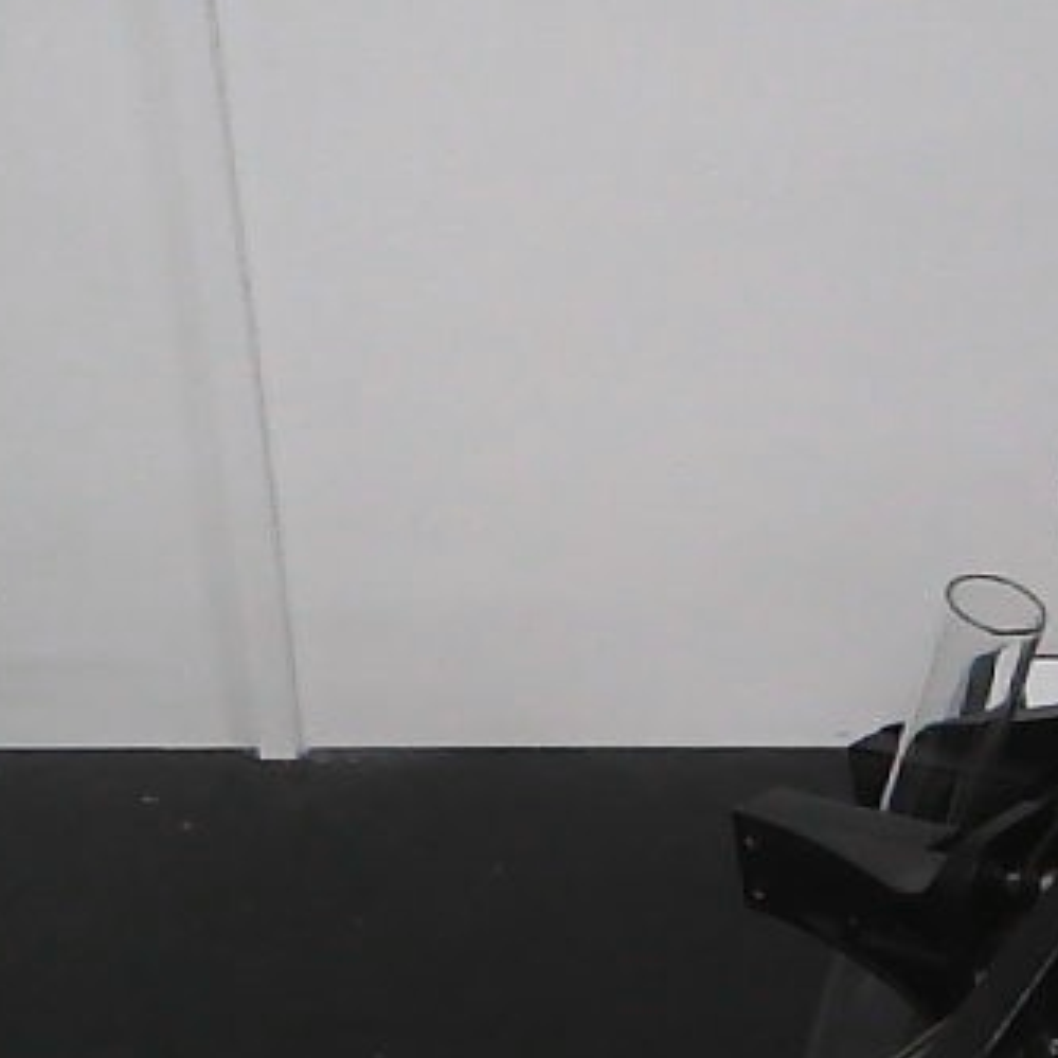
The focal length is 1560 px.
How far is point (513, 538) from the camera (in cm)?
94.8
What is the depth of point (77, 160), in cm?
86.0
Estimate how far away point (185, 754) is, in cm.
100.3
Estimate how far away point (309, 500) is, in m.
0.937
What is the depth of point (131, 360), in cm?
90.5
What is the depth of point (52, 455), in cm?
93.3
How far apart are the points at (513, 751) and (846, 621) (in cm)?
22.8
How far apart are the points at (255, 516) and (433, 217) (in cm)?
20.7
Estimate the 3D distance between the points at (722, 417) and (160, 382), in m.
0.328
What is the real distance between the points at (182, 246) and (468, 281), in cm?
16.0
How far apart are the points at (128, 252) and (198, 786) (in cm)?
32.3
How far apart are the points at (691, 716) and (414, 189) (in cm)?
36.7
